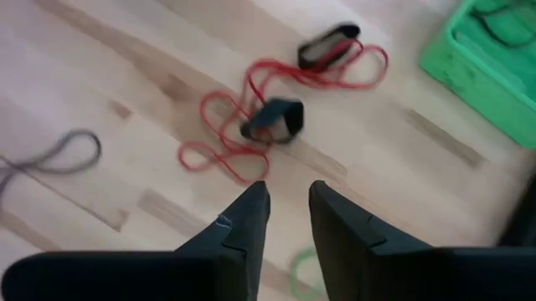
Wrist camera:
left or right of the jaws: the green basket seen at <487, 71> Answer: right
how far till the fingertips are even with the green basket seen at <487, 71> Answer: 4in
